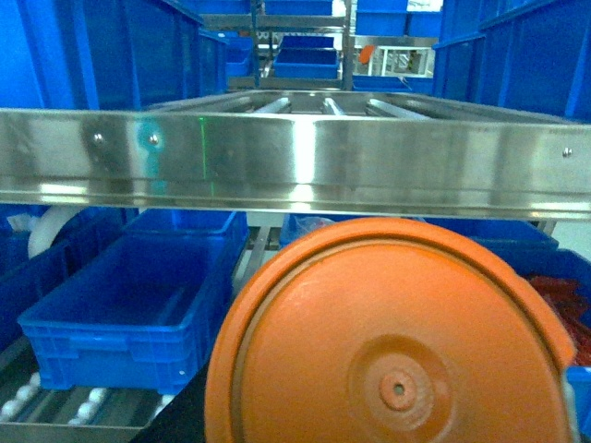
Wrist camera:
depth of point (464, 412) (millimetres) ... 80
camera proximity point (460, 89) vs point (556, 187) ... point (556, 187)
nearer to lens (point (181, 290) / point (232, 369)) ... point (232, 369)
